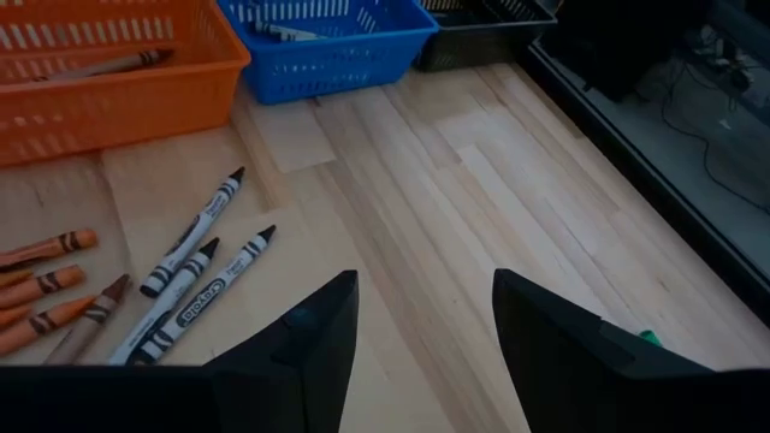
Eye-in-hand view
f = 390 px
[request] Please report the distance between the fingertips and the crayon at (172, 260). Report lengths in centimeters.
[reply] approximately 15.0 centimeters
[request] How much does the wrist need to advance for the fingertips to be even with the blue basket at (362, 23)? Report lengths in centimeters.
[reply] approximately 30.8 centimeters
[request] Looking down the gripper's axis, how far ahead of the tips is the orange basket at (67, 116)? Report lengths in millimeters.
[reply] approximately 100 millimeters
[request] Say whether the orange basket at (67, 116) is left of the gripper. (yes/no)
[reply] yes
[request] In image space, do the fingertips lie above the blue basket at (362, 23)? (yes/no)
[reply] no
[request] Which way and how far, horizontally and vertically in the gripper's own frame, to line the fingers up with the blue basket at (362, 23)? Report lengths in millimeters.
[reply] left 36 millimeters; up 98 millimeters
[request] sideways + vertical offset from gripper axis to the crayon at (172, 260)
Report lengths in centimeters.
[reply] left 12.1 centimeters; down 3.4 centimeters
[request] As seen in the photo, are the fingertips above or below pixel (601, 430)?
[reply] above
